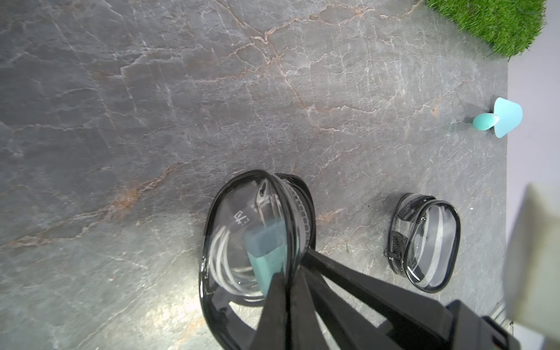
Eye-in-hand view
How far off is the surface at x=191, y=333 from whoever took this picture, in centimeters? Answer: It's roughly 14.6 cm from the lens.
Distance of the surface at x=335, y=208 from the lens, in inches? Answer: Around 8.2 in.
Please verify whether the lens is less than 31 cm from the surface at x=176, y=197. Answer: Yep
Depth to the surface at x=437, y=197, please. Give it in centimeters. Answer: That's 30.4 cm.
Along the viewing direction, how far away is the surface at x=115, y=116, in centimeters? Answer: Roughly 12.2 cm from the viewpoint.
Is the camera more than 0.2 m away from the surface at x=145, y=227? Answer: Nope
